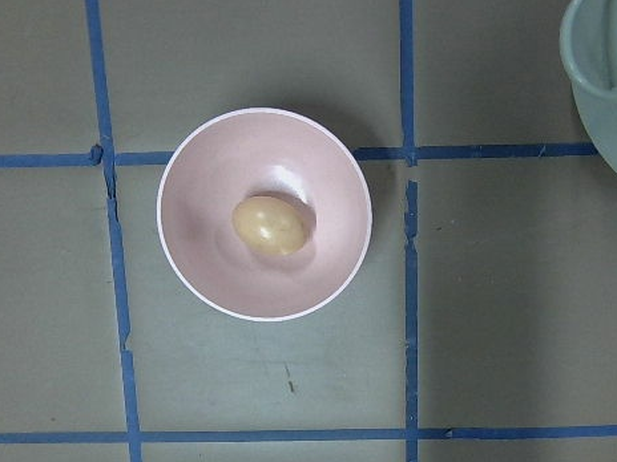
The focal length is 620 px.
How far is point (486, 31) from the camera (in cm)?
46.8
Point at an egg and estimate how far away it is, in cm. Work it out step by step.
Pixel: (267, 223)
Endpoints: (254, 196), (284, 256)
Size in the image = sqrt((284 - 254)^2 + (256 - 196)^2) = 67 px
Physical size: about 5.0 cm
Depth = focal length * physical size / size in the image = 620 * 5.0 / 67 = 46.3 cm
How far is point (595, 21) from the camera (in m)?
0.363
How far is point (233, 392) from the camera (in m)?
0.526
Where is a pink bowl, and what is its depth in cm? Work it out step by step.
Pixel: (247, 153)
Endpoints: (157, 215), (371, 215)
Size in the image = 371 - 157 = 214 px
Physical size: about 14.8 cm
Depth = focal length * physical size / size in the image = 620 * 14.8 / 214 = 42.9 cm
